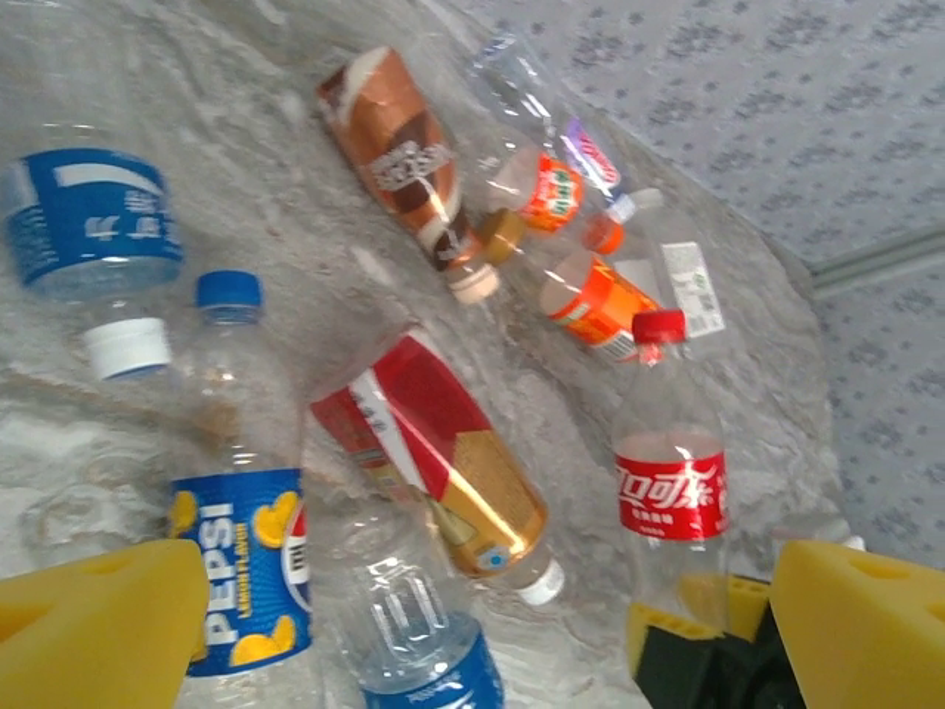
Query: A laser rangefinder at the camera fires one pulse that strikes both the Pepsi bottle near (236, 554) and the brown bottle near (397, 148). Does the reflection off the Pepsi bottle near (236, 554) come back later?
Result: no
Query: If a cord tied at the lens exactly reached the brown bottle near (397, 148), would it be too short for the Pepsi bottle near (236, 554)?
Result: no
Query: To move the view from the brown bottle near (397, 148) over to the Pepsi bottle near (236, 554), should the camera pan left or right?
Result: left
